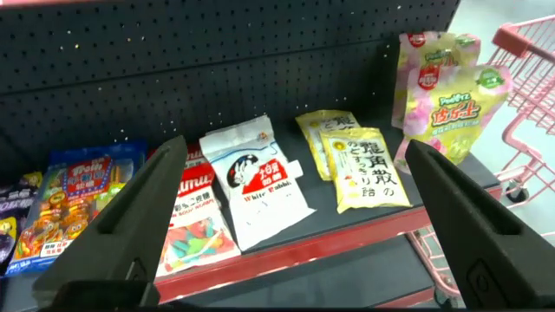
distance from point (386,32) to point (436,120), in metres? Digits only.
0.214

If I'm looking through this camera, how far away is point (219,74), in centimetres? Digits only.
53.0

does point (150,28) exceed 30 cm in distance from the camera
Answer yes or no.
yes

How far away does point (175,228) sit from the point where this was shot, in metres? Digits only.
0.446

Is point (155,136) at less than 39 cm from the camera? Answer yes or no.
no

